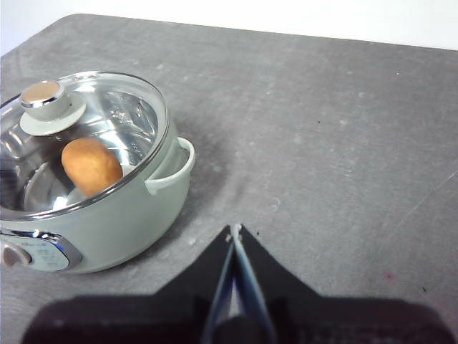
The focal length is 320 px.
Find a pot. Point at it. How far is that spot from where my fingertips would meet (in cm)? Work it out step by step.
Where the fingertips would meet: pixel (234, 233), depth ≈ 13.4 cm
Pot: pixel (56, 229), depth ≈ 30.8 cm
Ahead = object depth − fingertip depth = 30.8 − 13.4 = 17.4 cm
Right of the fingertips ≈ -16.9 cm
Down from the fingertips ≈ 3.0 cm
Distance = √(ahead² + right² + down²) = √(17.4² + (-16.9)² + 3.0²) = 24.4 cm
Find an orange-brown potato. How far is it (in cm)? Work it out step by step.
Pixel: (93, 168)
Edges: (69, 177), (109, 151)
Apparent span = √((109 − 69)² + (177 − 151)²) = 48 px
Real span ≈ 5.5 cm
Depth = focal length × real span / apparent span = 320 × 5.5 / 48 = 36.7 cm
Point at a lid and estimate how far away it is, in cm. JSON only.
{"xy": [118, 109], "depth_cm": 45.0}
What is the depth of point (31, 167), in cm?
42.8
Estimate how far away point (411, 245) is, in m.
0.392
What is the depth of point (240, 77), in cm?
65.8
